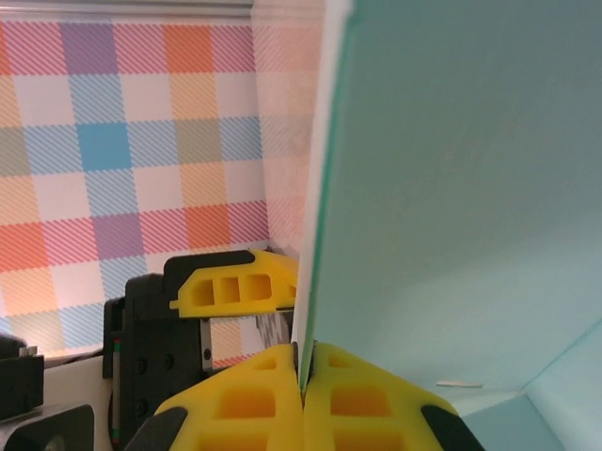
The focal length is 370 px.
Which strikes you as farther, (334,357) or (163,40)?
(163,40)

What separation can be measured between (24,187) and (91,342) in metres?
0.326

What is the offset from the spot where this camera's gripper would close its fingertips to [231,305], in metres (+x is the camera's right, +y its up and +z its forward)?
(-0.028, 0.003, 0.058)

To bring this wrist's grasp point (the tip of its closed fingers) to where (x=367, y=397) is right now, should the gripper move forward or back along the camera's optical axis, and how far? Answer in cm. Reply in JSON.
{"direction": "back", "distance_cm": 2.3}

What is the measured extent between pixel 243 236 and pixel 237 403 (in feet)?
2.379

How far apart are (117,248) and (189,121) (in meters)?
0.289

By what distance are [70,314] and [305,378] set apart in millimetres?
805

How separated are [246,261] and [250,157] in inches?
25.18

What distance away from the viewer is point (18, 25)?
0.630 metres

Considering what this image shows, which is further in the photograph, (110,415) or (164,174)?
(164,174)

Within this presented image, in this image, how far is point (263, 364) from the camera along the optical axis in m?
0.079

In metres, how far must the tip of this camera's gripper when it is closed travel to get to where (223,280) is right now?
0.069

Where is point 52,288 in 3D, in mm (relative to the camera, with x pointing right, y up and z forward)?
(-472, -120, 708)

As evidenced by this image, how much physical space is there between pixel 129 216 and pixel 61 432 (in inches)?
26.10

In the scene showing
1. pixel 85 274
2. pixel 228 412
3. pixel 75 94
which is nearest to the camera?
pixel 228 412

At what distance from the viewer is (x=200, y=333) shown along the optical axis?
177mm

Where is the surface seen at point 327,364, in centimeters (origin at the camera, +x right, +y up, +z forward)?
(0.7, -2.9, 7.9)

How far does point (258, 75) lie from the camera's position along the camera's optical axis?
2.198ft

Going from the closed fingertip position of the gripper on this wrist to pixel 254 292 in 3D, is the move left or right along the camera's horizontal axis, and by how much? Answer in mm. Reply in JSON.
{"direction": "left", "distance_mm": 19}

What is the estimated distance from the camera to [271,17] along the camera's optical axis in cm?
52.3

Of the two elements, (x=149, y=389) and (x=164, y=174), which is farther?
(x=164, y=174)

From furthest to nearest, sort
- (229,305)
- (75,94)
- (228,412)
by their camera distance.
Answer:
(75,94)
(229,305)
(228,412)

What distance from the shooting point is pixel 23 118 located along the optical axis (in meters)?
0.654

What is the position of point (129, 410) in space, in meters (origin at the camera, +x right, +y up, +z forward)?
(-0.069, -0.076, 0.151)

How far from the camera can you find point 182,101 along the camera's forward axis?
71.8 centimetres

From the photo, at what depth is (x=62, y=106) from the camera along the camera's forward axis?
666 mm

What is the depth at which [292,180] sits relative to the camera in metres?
0.513
